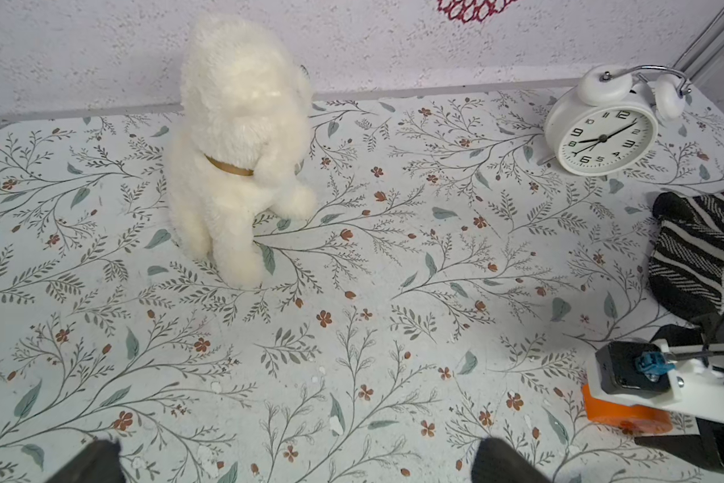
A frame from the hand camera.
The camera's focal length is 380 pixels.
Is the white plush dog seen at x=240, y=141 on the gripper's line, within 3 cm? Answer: no
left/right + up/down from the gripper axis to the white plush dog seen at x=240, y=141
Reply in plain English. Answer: You'd move 5.1 cm left and 2.2 cm up.
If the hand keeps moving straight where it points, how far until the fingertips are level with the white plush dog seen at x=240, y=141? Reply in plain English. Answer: That'd be 23.2 cm.
